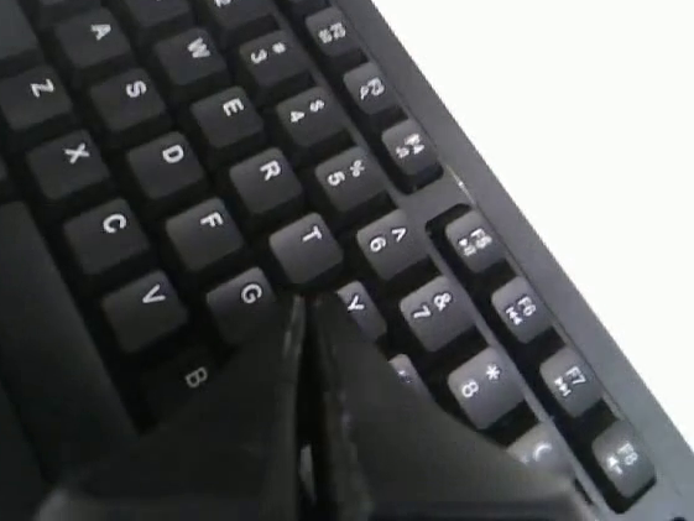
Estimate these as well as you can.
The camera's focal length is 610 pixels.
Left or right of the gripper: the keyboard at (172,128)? left
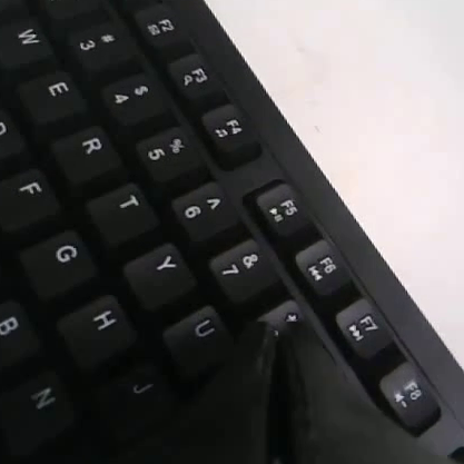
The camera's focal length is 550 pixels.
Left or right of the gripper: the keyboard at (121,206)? left
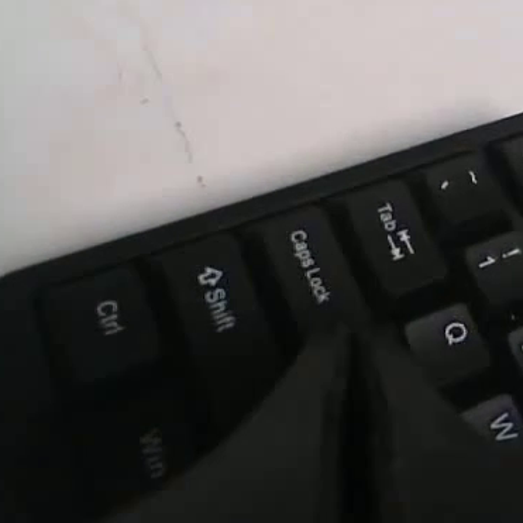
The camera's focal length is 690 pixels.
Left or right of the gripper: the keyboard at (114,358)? left
